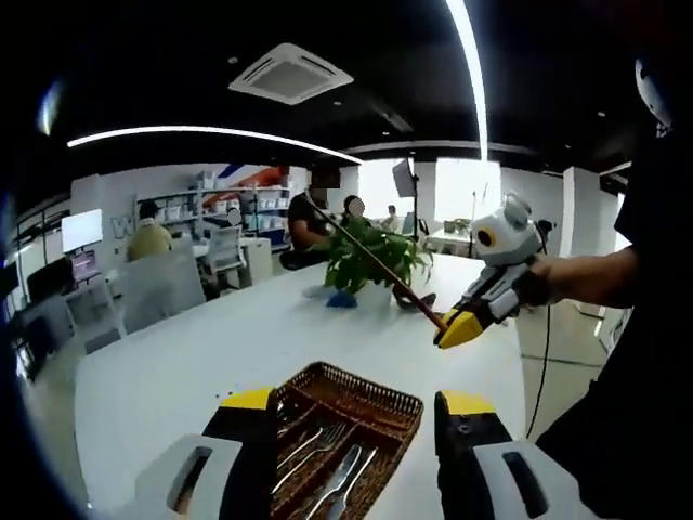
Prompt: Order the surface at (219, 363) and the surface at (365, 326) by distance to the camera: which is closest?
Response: The surface at (219, 363).

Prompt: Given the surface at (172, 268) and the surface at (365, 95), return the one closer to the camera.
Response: The surface at (172, 268).

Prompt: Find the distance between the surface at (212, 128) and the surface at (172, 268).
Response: 3256 mm.

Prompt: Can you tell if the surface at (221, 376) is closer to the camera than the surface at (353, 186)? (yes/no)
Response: Yes.

